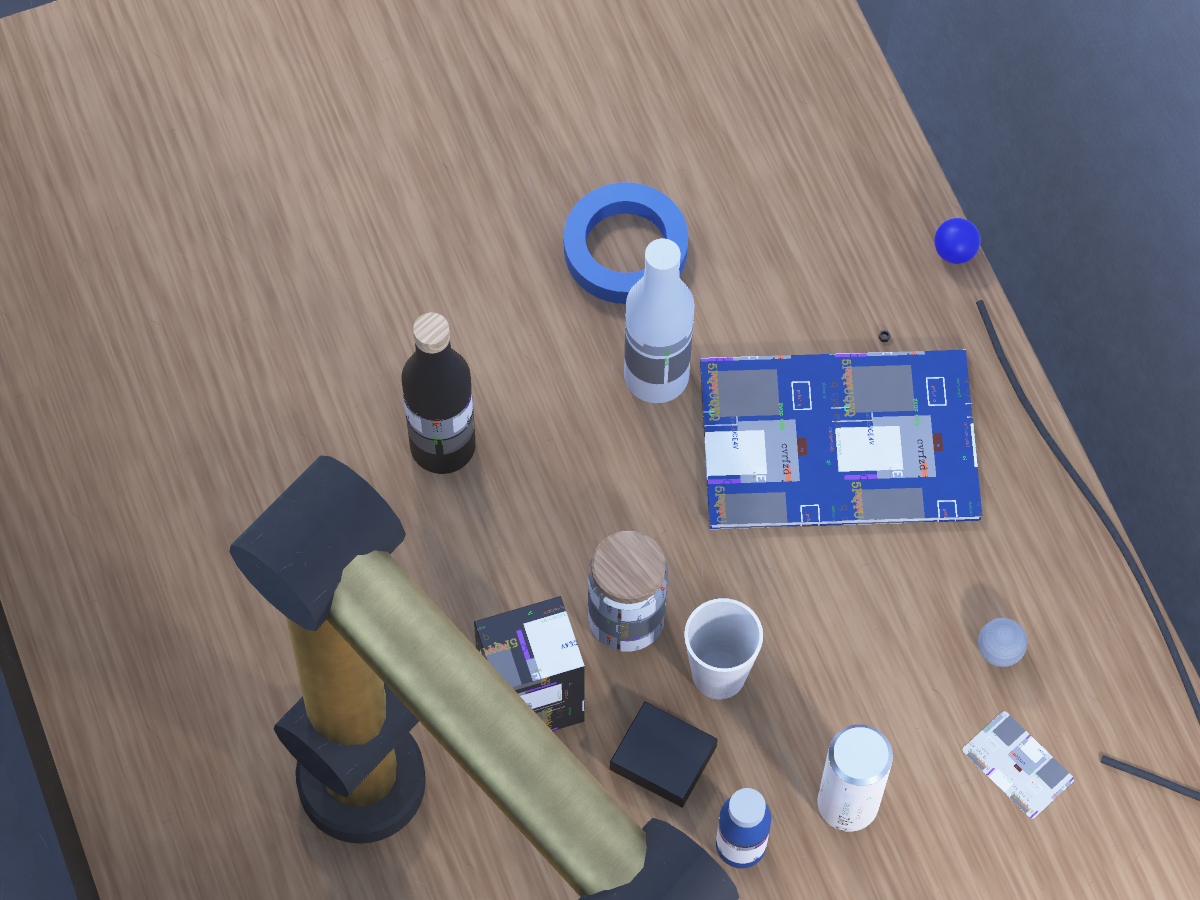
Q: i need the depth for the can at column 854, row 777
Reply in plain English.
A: Its depth is about 2.45 metres.
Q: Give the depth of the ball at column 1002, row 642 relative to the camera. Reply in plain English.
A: The depth is 2.60 metres.
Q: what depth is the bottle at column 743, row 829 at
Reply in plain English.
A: Estimated at 2.47 metres.
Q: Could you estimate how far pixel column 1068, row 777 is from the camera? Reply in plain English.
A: 2.59 metres or so.
